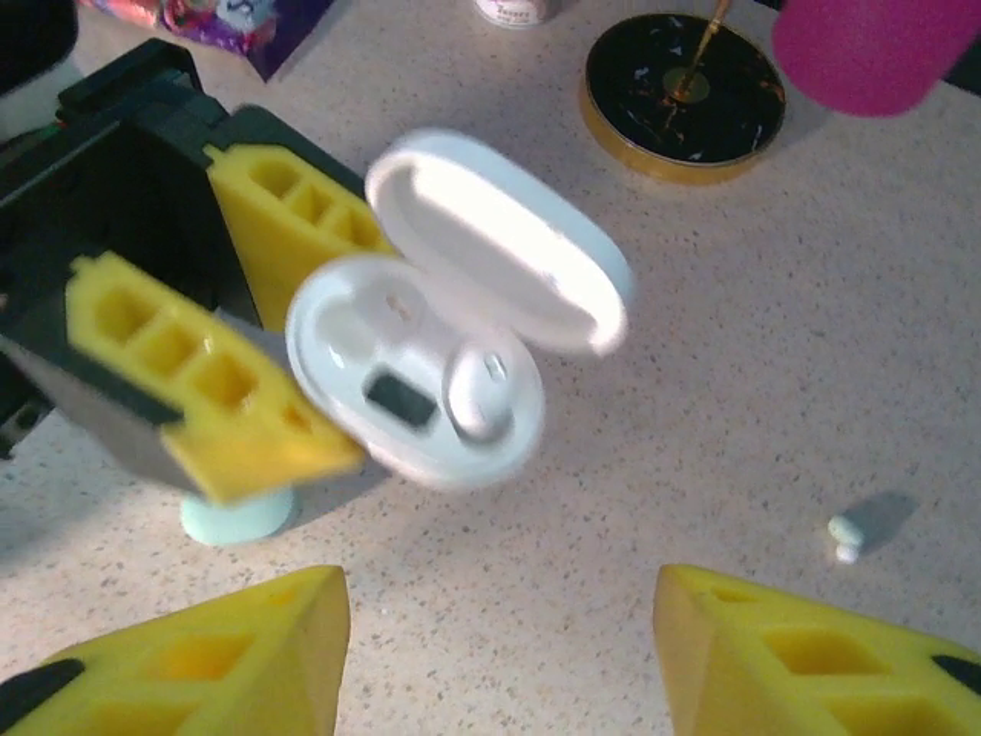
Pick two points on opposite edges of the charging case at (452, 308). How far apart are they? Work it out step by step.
Real size ≈ 6.1 cm
Endpoints: (352, 435), (549, 187)
Apparent size = √((549 − 352)² + (435 − 187)²) = 317 px
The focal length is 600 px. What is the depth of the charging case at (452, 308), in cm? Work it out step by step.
Depth = focal length × real size / apparent size = 600 × 6.1 / 317 = 11.5 cm
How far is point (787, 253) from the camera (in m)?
0.428
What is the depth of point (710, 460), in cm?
37.0
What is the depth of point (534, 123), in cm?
45.5
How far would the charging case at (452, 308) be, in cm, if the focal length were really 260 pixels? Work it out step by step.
Depth = focal length × real size / apparent size = 260 × 6.1 / 317 = 5.0 cm
